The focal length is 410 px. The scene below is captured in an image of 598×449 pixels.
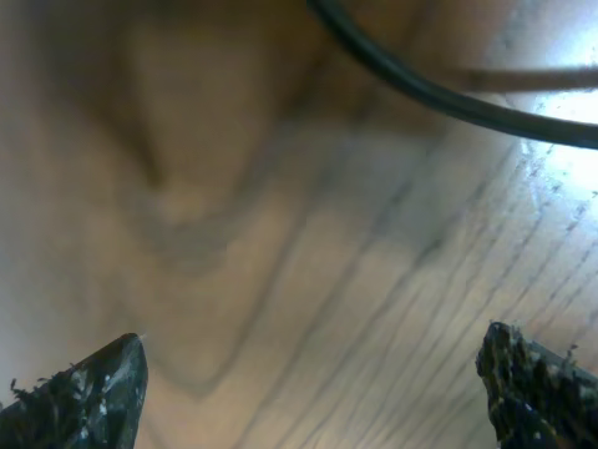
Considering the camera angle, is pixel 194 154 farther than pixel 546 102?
Yes

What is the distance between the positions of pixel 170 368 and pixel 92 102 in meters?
0.124

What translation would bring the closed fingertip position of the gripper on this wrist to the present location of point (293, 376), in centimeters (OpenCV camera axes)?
(-0.3, 2.6, 6.7)

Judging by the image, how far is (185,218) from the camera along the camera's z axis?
4.91 inches

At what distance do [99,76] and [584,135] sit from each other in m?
0.112

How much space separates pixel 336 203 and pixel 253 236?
0.096 feet

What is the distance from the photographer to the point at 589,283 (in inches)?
4.06

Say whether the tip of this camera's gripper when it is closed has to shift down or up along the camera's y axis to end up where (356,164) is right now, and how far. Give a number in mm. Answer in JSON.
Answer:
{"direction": "up", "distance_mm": 49}

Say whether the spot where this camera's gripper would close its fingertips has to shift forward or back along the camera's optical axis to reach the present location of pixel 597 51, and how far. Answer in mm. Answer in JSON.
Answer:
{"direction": "back", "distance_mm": 22}

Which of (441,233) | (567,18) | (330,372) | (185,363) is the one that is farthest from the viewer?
(185,363)

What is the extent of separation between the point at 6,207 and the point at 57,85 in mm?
62

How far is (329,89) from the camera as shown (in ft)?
0.293

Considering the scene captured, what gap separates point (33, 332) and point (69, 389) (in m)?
0.157

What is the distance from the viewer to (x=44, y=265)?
0.159 meters

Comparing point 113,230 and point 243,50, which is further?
point 113,230

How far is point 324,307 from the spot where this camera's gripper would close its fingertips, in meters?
0.040

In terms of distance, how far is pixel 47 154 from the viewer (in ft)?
0.402

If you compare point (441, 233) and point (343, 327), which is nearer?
point (441, 233)

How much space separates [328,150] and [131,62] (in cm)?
5.2

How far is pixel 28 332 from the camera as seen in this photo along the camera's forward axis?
0.648ft

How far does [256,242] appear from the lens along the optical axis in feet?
0.404

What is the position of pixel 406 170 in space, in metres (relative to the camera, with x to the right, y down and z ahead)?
(0.026, -0.013, 0.097)

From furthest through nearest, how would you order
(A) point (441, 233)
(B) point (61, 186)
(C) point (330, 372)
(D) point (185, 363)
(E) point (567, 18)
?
(D) point (185, 363) > (C) point (330, 372) > (B) point (61, 186) > (A) point (441, 233) > (E) point (567, 18)

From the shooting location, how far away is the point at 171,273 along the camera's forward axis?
0.142 meters

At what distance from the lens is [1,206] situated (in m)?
0.143

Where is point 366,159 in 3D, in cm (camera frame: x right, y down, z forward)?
(1.6, -1.6, 9.7)

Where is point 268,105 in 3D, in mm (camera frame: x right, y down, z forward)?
(-7, -28, 95)
